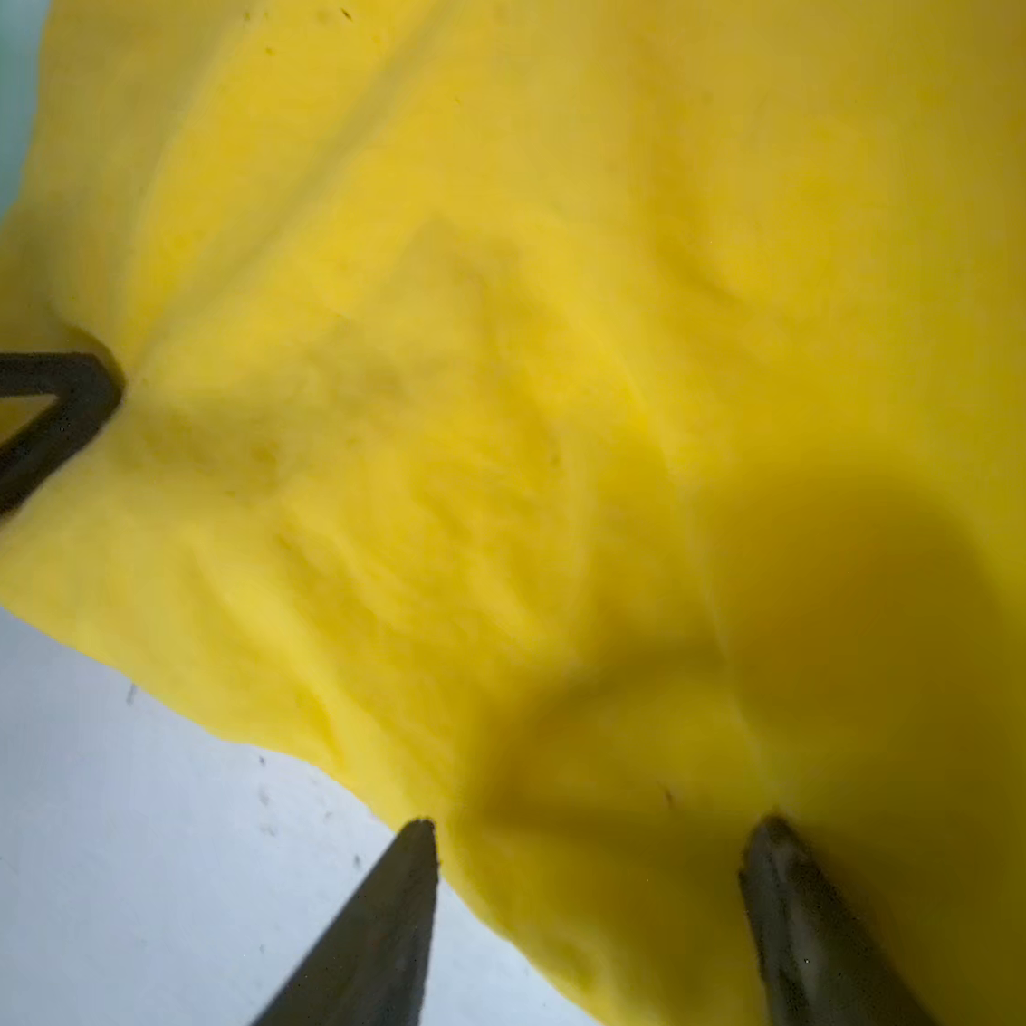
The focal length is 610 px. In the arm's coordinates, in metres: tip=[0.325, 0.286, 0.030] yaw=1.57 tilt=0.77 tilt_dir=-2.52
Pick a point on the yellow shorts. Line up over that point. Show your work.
Yellow shorts: at (763, 346)
Going straight down, the gripper lands at: (618, 828)
Offset right in the image ≈ 0.030 m
Offset up in the image ≈ 0.071 m
Image right, in the arm's axes = (cos(yaw), sin(yaw)) = (cos(1.57), sin(1.57)) = (0.001, 1.000)
Image up, in the arm's axes = (-sin(yaw), cos(yaw)) = (-1.000, 0.001)
Move = offset right * image right + offset up * image up = 0.030 * (0.001, 1.000) + 0.071 * (-1.000, 0.001) = (-0.071, 0.030) m
New position = tip + move = (0.325, 0.286) + (-0.071, 0.030) = (0.254, 0.316) m
Distance to move = sqrt((-0.071)^2 + 0.030^2) = 0.077 m
Lined up to begin with (within 0.02 m)? 0.077 >= 0.02, so no
